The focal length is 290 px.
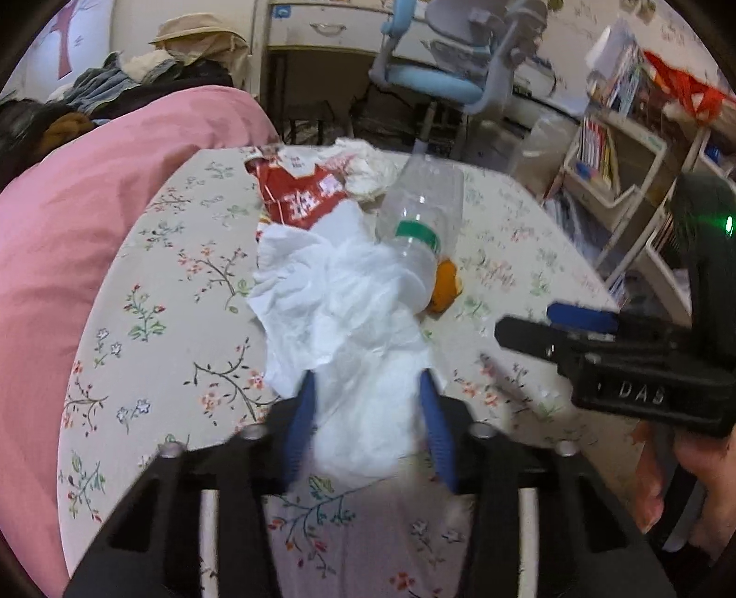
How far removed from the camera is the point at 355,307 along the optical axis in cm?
13.6

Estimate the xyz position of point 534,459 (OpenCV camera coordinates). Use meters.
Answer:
(0.047, 0.044, 0.060)

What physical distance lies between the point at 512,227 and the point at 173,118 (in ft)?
1.716

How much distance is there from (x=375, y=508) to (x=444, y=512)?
34mm

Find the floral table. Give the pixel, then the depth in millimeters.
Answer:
(174, 275), 170 millimeters

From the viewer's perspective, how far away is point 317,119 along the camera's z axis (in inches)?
47.36

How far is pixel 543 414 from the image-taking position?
0.487 feet

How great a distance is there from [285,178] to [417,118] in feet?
4.910

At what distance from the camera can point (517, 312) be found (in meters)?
0.206

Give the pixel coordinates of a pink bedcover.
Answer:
(89, 229)

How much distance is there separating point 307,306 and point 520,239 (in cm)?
25.7

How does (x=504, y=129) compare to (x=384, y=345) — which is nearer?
(x=384, y=345)

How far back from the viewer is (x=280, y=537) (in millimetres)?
87

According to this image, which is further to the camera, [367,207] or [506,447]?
[367,207]

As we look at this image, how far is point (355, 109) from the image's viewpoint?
4.122 feet

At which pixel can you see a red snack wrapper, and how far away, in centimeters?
[299, 195], 22.2 centimeters

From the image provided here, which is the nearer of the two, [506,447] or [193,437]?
[506,447]

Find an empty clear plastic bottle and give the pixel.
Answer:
[421,214]

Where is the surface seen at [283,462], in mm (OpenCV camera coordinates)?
(-23, 44, 66)

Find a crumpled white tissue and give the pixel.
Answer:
(340, 294)

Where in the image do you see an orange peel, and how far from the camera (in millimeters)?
(445,286), 184 millimeters

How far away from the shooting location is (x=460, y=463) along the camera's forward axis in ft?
0.219

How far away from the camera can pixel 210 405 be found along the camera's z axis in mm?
122
